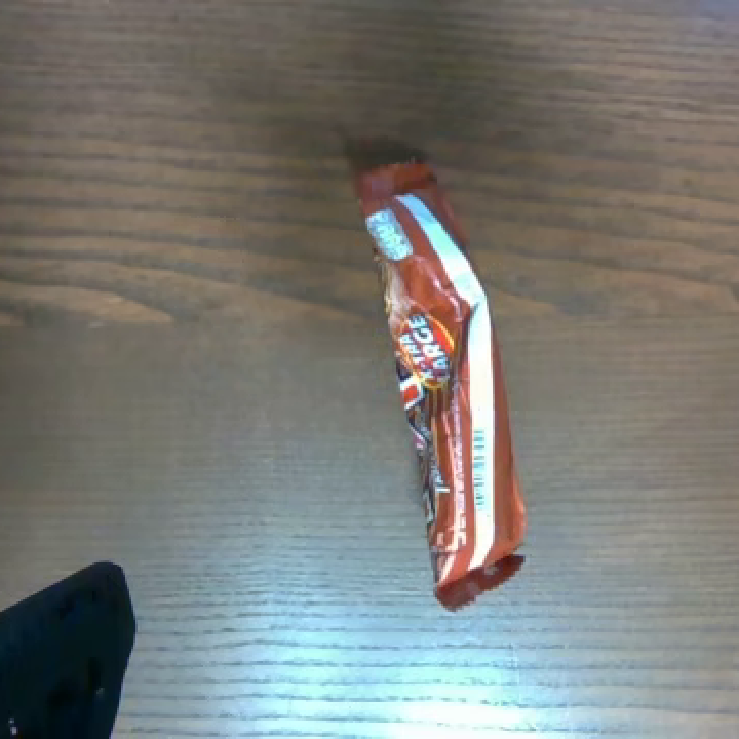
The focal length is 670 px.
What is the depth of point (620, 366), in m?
0.291
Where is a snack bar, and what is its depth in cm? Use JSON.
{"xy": [448, 391], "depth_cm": 25.4}
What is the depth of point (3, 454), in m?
0.265
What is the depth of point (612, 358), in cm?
29.1
